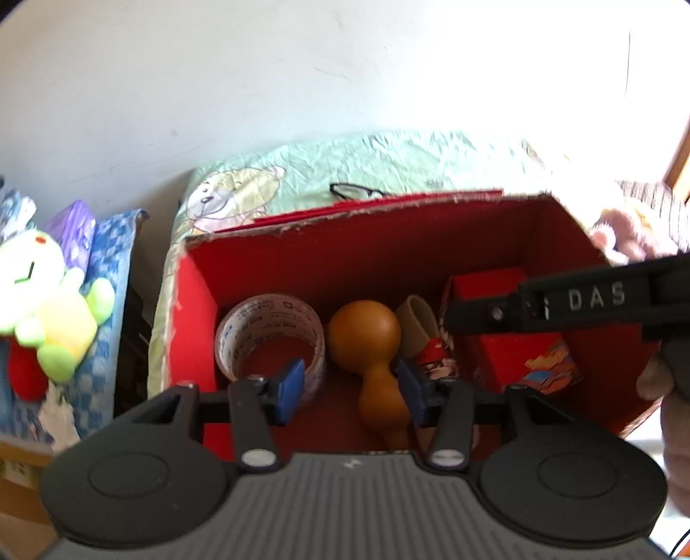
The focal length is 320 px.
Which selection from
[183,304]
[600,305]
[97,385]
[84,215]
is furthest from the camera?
[84,215]

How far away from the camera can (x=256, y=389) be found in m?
0.094

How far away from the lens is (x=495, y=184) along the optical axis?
18.41 inches

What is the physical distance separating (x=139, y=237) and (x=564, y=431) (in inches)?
29.66

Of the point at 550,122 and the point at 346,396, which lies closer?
the point at 346,396

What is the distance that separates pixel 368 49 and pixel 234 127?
10.49 inches

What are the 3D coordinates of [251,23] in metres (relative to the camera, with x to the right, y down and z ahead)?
(-0.159, -0.404, 0.349)

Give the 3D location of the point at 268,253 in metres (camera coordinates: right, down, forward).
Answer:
(-0.060, -0.023, 0.216)

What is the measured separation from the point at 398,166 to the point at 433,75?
21.2cm

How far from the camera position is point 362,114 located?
20.74 inches

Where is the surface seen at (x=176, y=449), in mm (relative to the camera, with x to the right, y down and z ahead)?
(-40, 36, 57)

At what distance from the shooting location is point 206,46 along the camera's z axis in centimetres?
35.6

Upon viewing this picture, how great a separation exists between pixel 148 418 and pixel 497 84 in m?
0.724

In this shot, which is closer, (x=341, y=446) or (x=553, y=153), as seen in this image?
(x=341, y=446)

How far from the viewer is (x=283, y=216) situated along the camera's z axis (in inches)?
8.15

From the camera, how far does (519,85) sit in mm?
522

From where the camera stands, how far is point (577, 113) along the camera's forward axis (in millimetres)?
591

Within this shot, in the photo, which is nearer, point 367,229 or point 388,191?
point 367,229

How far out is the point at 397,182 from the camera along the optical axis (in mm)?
458

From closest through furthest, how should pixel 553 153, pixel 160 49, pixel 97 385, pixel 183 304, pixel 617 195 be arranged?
pixel 183 304 → pixel 97 385 → pixel 160 49 → pixel 617 195 → pixel 553 153

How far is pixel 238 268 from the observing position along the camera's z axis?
219mm

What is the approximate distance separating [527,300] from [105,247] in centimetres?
54.6

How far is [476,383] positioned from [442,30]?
22.08 inches
